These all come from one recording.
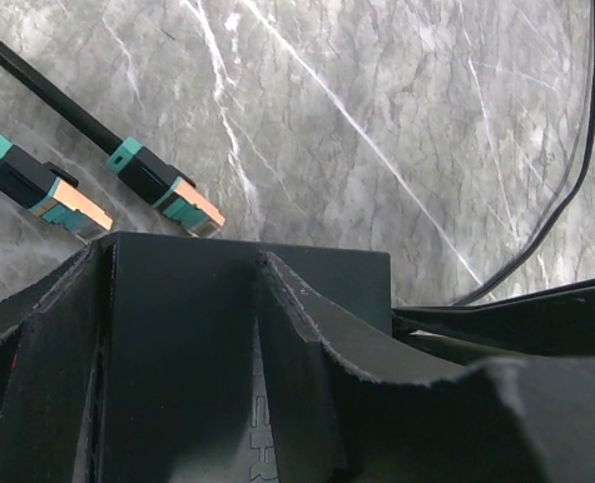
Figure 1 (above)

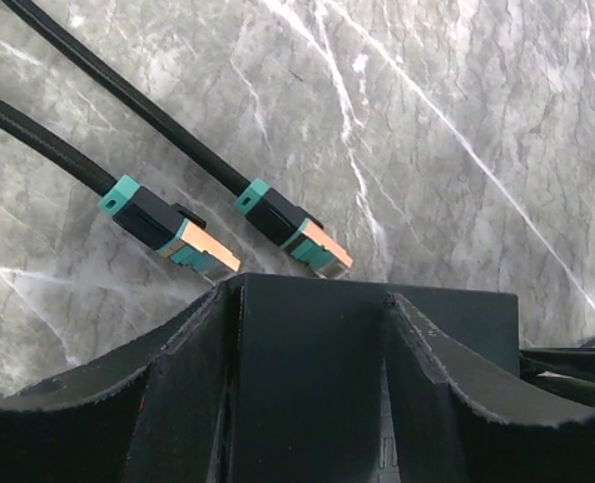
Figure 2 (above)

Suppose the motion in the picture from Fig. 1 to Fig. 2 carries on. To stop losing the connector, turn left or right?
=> Right.
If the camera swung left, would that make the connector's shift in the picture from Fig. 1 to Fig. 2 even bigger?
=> Yes.
